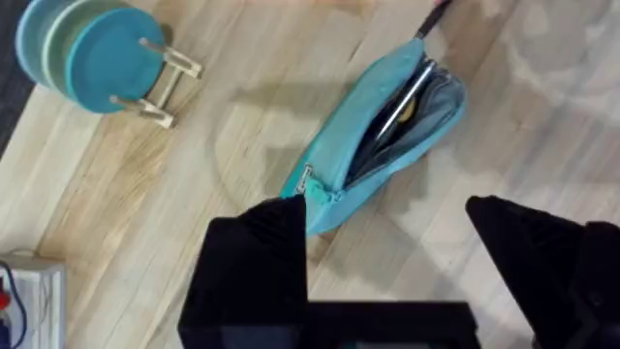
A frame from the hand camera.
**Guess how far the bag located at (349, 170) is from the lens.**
Approximately 35.0 cm.

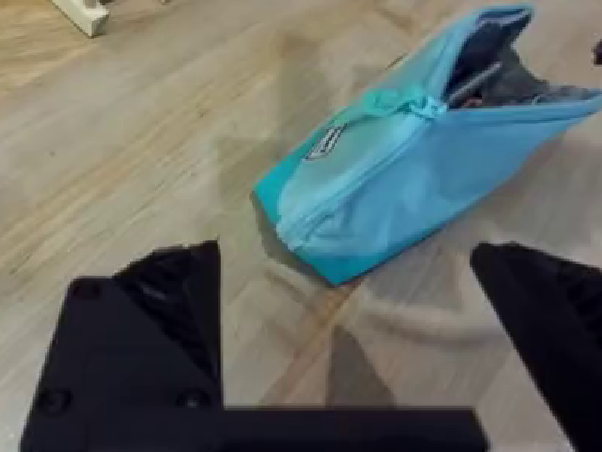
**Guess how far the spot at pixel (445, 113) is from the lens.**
Approximately 27.9 cm.

